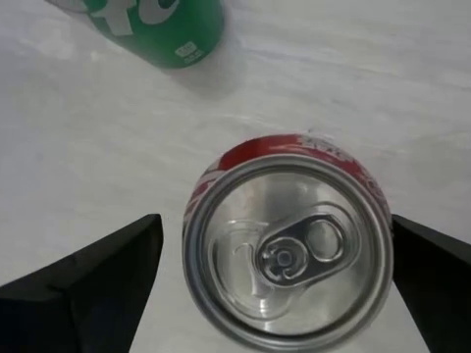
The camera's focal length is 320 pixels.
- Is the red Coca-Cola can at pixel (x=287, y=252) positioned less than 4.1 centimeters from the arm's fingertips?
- yes
